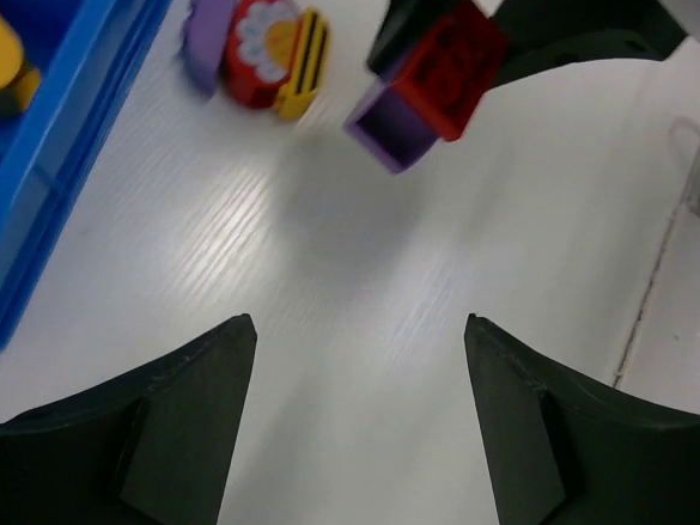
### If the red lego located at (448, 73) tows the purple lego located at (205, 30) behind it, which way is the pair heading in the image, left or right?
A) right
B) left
A)

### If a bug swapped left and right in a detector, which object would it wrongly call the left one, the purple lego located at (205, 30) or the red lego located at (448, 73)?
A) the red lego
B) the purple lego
A)

